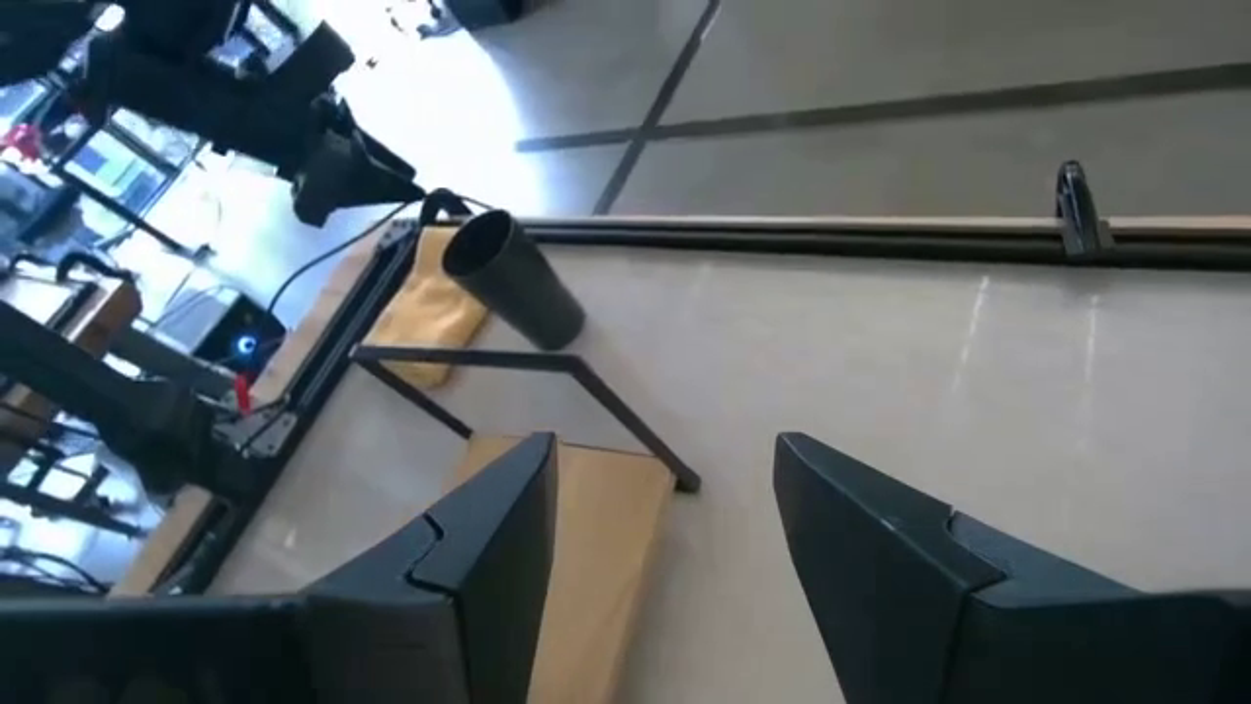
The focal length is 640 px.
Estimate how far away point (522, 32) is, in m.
3.448
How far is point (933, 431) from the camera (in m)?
0.412
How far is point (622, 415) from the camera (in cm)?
38.5
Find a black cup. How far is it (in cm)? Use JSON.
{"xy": [497, 264], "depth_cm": 51.9}
